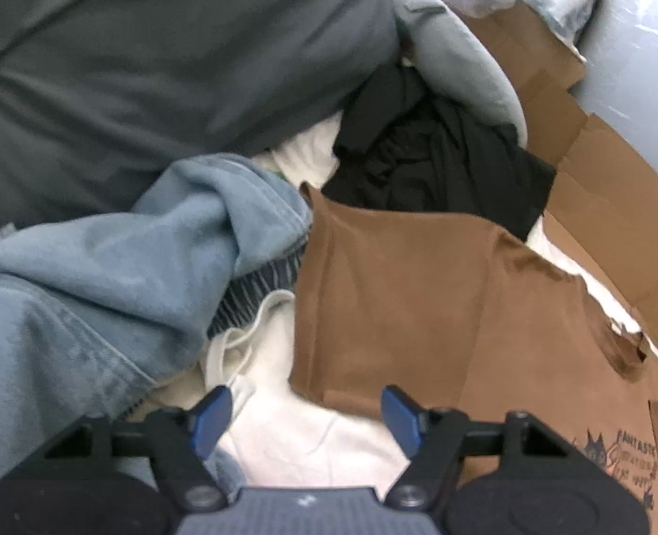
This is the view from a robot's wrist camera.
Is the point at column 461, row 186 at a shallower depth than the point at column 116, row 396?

no

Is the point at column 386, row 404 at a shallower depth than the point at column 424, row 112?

yes

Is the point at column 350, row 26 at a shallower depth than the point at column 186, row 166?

no

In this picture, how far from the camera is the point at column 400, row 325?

The camera sees the point at column 400, row 325 at a depth of 9.8 inches.

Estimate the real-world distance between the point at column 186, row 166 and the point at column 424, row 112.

The point at column 186, row 166 and the point at column 424, row 112 are 10.1 inches apart.

